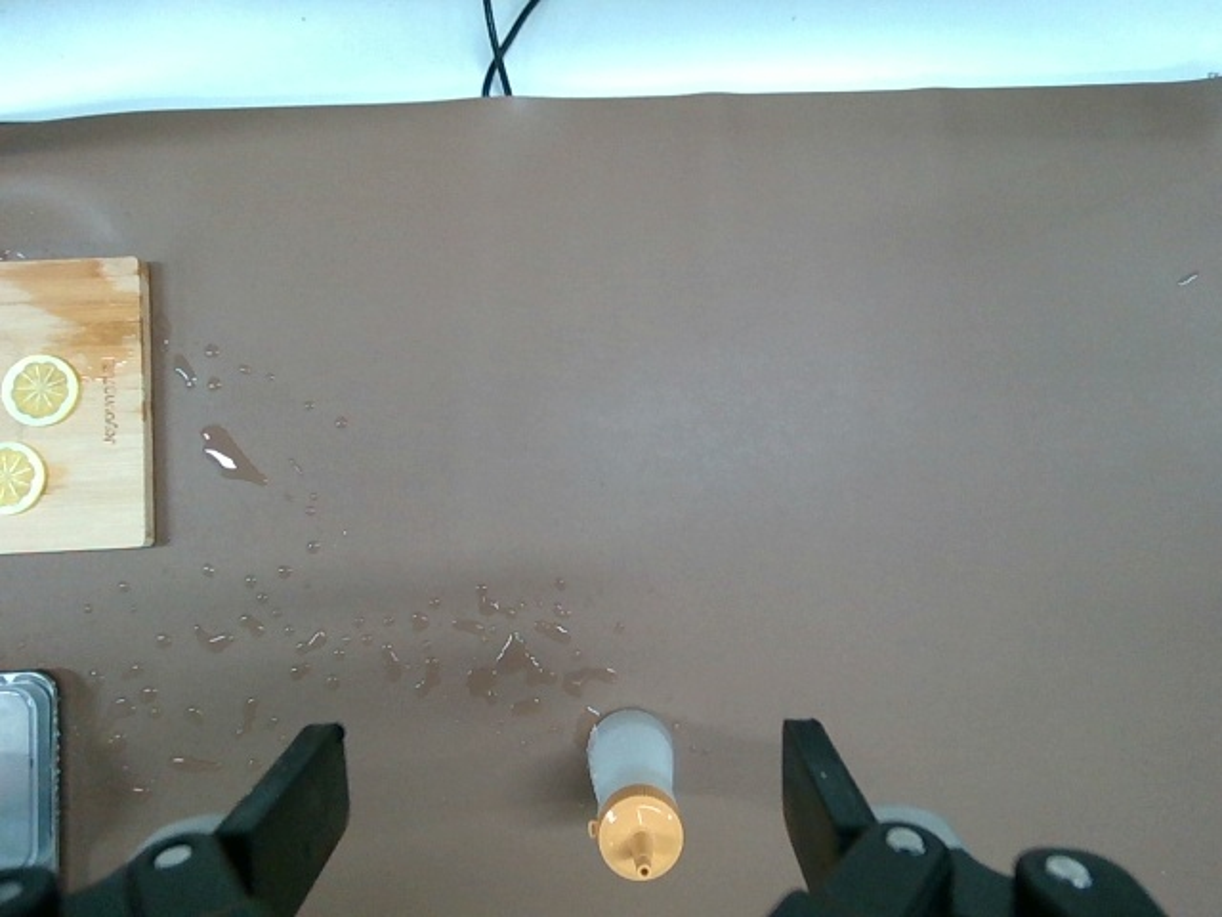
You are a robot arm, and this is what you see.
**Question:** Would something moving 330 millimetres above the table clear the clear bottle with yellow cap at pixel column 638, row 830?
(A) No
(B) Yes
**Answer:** (B) Yes

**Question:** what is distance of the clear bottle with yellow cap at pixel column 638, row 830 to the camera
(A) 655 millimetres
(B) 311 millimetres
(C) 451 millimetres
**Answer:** (C) 451 millimetres

